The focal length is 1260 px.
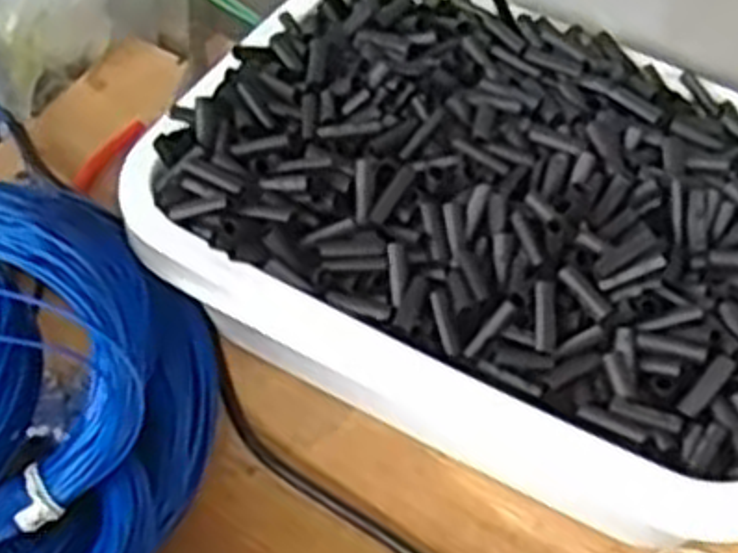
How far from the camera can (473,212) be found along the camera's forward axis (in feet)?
1.647

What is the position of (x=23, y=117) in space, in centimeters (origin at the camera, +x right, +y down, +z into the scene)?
(-18.3, -8.4, 65.7)

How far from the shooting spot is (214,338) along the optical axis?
0.554 meters

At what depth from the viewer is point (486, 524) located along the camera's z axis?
518mm

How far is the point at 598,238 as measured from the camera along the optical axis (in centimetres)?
48.3

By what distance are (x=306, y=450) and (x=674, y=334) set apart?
16.1 cm

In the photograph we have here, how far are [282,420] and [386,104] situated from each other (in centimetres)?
14.2

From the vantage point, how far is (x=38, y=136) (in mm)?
661

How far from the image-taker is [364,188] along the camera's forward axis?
0.504 m

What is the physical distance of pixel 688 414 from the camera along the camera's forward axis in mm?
463

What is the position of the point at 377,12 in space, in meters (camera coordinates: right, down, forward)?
(0.003, -0.121, 0.582)

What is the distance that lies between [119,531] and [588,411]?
17.9 cm

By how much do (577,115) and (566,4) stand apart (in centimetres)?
14.0

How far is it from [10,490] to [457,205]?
0.679 feet

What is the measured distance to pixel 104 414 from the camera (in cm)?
47.5

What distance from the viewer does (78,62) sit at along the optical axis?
0.694m

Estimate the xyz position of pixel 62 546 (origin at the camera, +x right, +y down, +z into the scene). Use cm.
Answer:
(-11.7, 10.3, 47.0)
